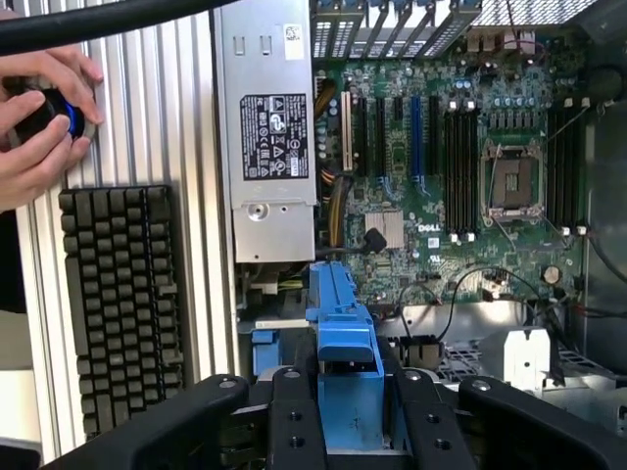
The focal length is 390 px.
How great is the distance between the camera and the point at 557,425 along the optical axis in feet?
0.278

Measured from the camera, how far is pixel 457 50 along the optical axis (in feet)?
1.423

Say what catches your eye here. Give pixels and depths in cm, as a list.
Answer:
- motherboard [460,167]: 45.1 cm
- black keyboard [123,304]: 43.8 cm
- power supply [273,128]: 29.5 cm
- disk [343,324]: 12.9 cm

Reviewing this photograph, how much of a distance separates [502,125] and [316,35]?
238 millimetres

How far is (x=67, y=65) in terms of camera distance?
0.414 meters

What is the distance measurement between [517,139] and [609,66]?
114 millimetres

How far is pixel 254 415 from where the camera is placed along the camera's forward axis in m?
0.100

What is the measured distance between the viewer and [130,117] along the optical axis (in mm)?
452

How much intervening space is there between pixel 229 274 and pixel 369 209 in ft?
0.697

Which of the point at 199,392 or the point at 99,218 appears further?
the point at 99,218

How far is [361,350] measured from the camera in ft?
0.384

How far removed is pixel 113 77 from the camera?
0.447m

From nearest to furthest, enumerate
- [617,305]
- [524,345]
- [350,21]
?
[350,21] → [524,345] → [617,305]

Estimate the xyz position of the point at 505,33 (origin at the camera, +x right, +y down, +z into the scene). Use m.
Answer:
(0.207, -0.222, 0.412)

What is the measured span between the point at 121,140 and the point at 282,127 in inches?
10.25

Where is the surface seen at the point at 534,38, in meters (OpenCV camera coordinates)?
(0.241, -0.219, 0.415)

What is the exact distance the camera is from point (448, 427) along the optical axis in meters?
0.082

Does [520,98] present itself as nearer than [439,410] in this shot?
No
